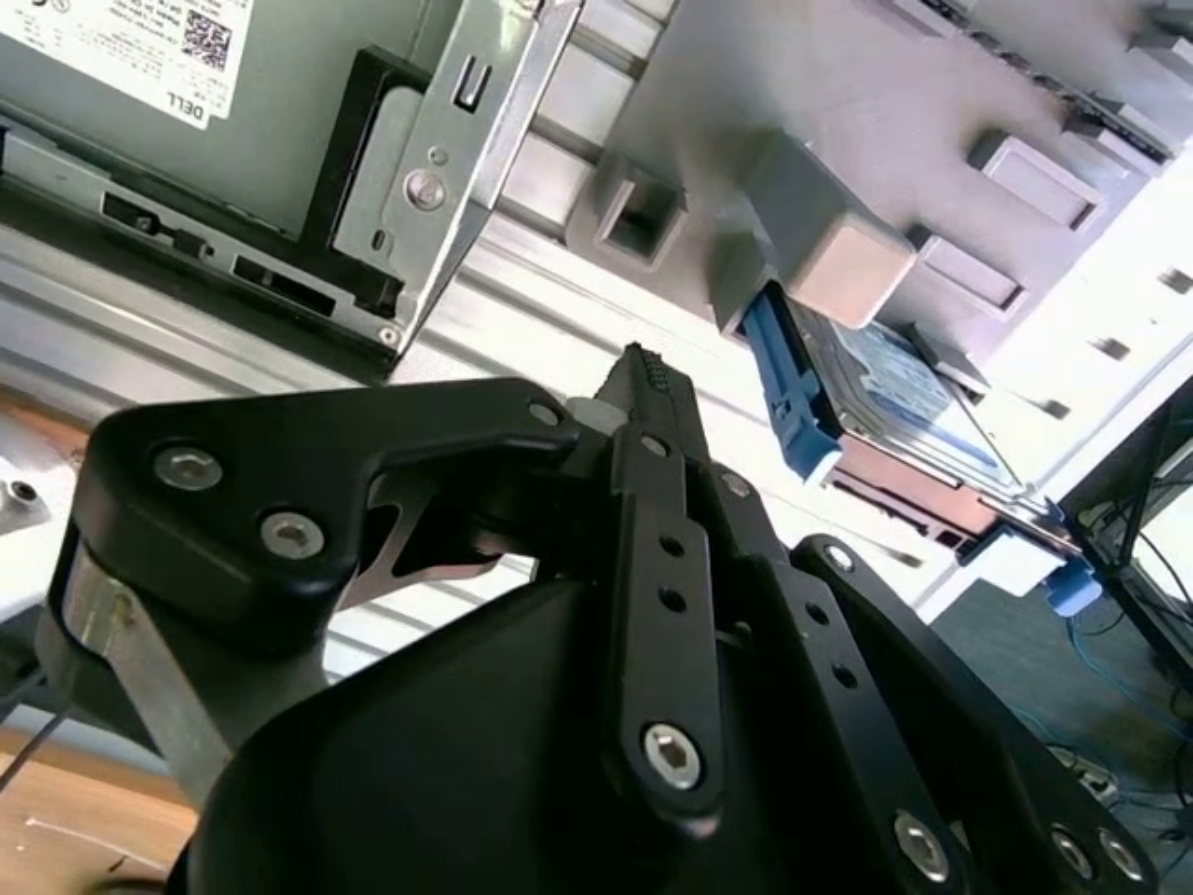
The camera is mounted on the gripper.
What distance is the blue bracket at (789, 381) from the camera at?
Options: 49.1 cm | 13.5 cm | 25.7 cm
25.7 cm
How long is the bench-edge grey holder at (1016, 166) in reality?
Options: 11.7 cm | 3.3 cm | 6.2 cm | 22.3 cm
6.2 cm
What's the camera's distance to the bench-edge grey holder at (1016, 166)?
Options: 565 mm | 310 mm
310 mm
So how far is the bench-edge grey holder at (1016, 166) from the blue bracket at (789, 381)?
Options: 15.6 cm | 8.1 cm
15.6 cm
